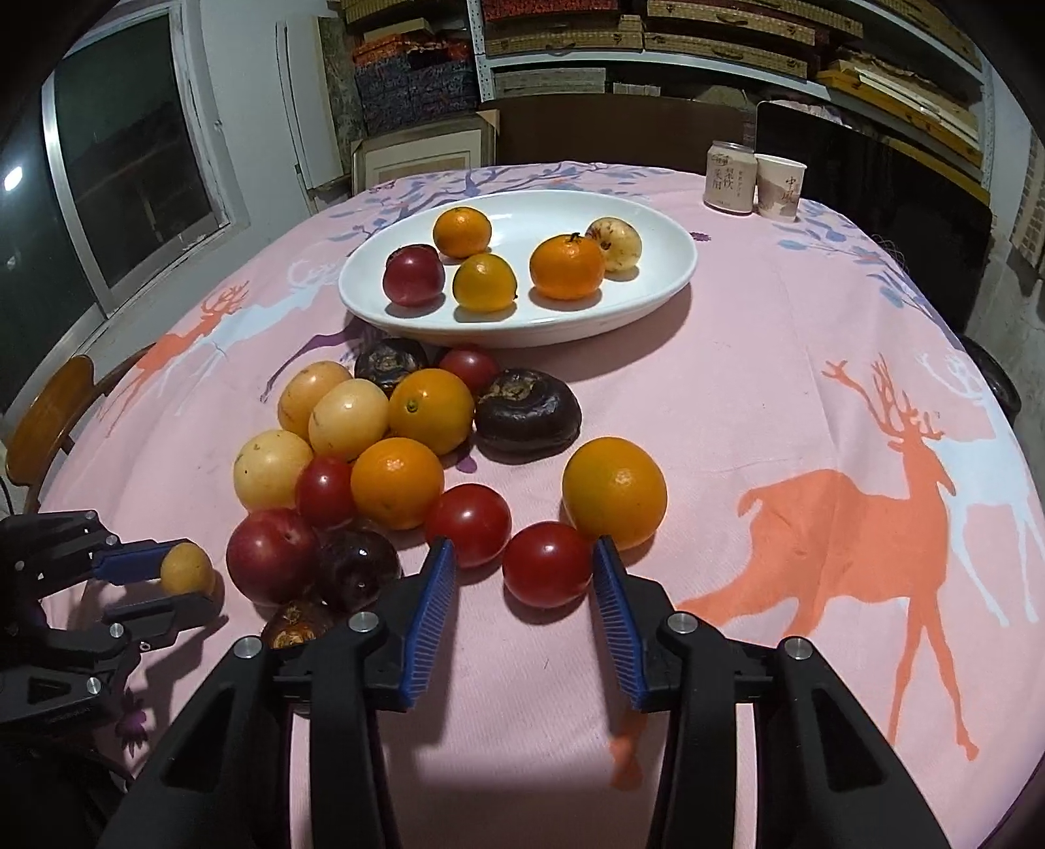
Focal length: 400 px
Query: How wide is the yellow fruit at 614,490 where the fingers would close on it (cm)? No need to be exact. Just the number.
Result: 4
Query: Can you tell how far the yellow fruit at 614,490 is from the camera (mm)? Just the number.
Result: 125
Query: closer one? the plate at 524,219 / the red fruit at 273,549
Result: red fruit
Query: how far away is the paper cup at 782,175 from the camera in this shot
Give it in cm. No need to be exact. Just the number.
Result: 33
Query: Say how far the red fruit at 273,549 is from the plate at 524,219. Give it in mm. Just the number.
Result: 345
